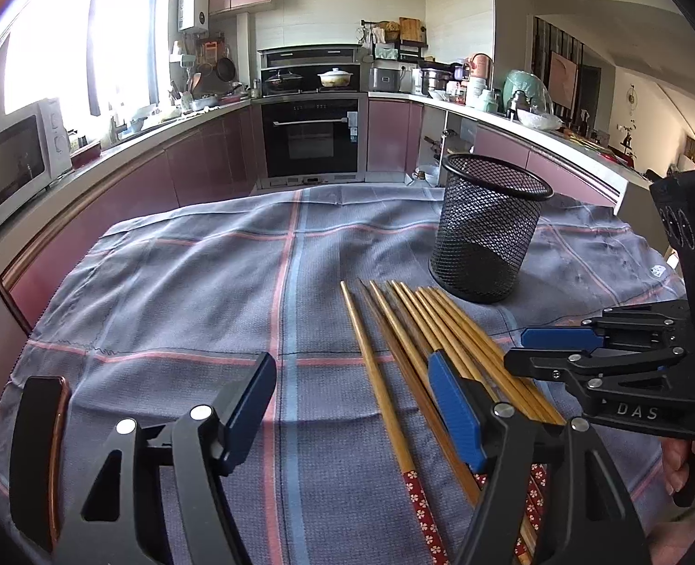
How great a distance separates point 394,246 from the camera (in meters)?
0.26

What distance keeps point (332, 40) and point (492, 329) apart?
113.49 inches

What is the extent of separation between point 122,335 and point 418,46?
10.005ft

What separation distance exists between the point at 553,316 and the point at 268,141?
2.35 metres

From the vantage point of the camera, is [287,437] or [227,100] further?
[227,100]

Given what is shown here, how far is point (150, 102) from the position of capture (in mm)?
1415

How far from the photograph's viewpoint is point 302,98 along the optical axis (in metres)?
1.85

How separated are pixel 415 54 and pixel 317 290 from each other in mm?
2929

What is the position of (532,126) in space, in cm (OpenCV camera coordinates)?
(71.0, -60.3, 79.1)

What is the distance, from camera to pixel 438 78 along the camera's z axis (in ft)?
5.09

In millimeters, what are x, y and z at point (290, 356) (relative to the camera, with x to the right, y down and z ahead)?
(-35, 45, 167)

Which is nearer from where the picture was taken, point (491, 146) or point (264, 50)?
point (491, 146)

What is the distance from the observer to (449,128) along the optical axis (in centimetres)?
145.4

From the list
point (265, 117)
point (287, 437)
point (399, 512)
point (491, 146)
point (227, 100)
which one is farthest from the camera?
point (265, 117)

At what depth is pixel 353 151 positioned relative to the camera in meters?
2.19

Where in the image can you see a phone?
[42, 457]

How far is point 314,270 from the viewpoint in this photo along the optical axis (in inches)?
9.06

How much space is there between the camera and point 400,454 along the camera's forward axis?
0.399 feet
